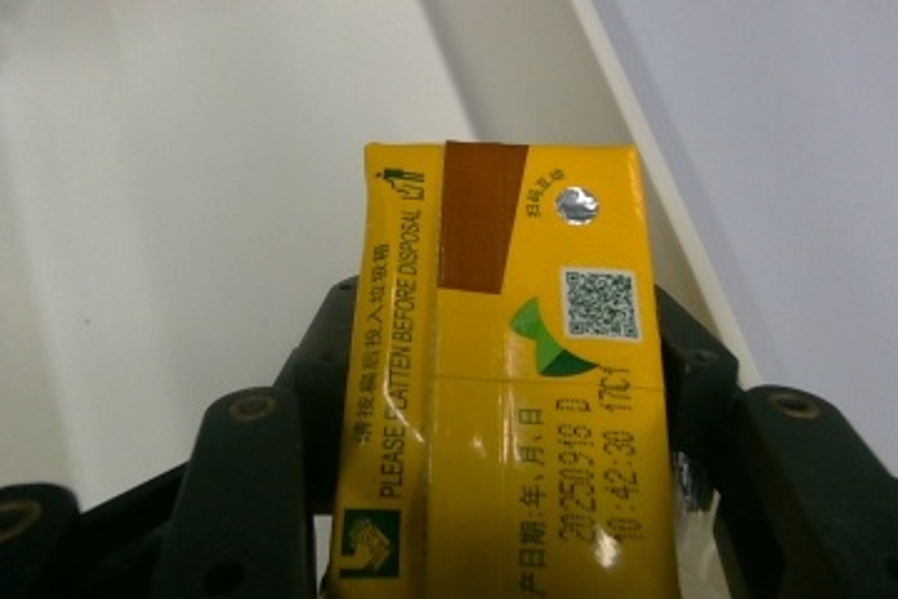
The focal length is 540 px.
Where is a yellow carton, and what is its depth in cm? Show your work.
Position in the image: (502, 490)
Opposite edges: (350, 371), (659, 368)
Size in the image = √((659 − 350)² + (371 − 368)²) = 309 px
Actual size ≈ 4.2 cm
Depth = focal length × actual size / size in the image = 540 × 4.2 / 309 = 7.3 cm
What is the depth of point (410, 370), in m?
0.074
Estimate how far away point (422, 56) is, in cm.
21.5
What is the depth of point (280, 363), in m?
0.190
